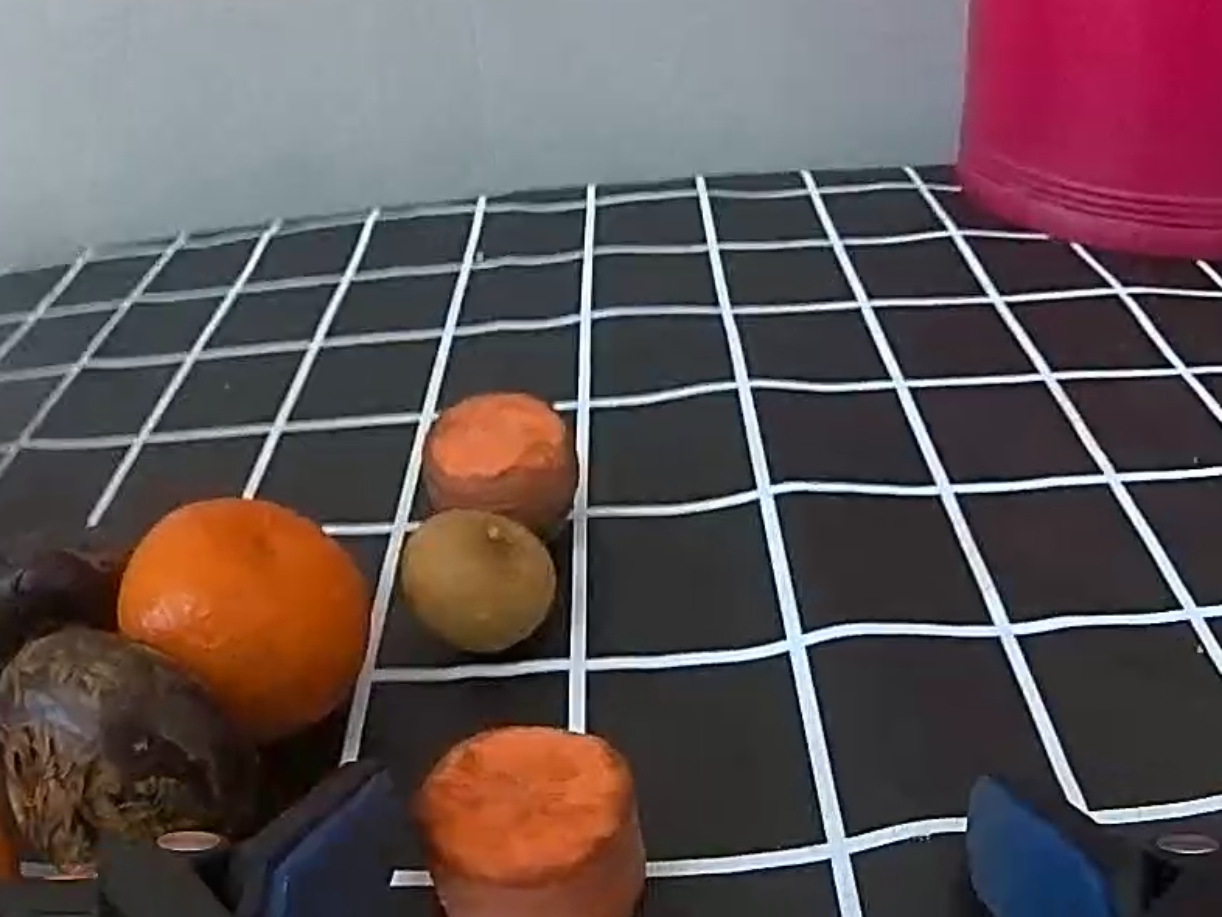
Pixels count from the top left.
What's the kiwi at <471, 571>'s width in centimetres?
2.7cm
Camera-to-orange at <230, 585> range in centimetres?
17.0cm
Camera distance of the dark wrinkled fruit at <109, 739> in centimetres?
14.5cm
